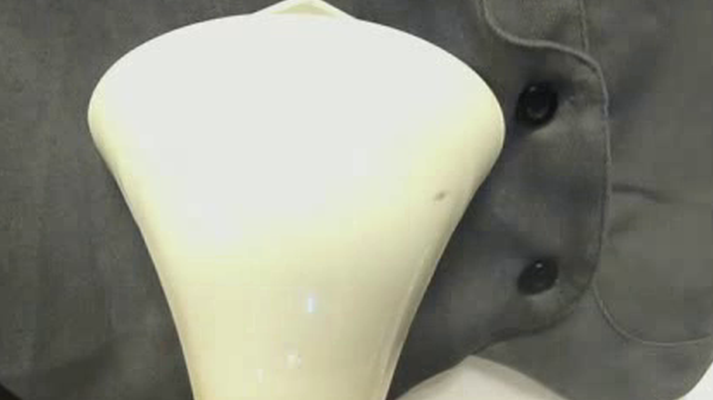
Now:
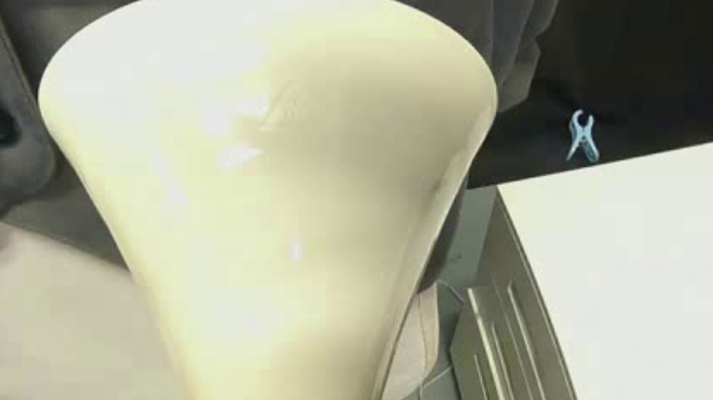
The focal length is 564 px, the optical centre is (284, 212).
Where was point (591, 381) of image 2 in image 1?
out of view
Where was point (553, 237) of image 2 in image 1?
hidden
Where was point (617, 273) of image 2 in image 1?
out of view
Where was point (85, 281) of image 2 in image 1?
out of view
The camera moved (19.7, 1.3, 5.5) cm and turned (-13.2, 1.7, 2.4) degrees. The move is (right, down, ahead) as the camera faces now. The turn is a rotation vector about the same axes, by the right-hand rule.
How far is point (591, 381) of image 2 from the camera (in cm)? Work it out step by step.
Match in image 1: out of view, so can't triangulate
Estimated depth ≈ 45.3 cm
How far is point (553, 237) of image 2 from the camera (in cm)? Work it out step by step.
Match in image 1: hidden, so can't triangulate
Estimated depth ≈ 53.8 cm
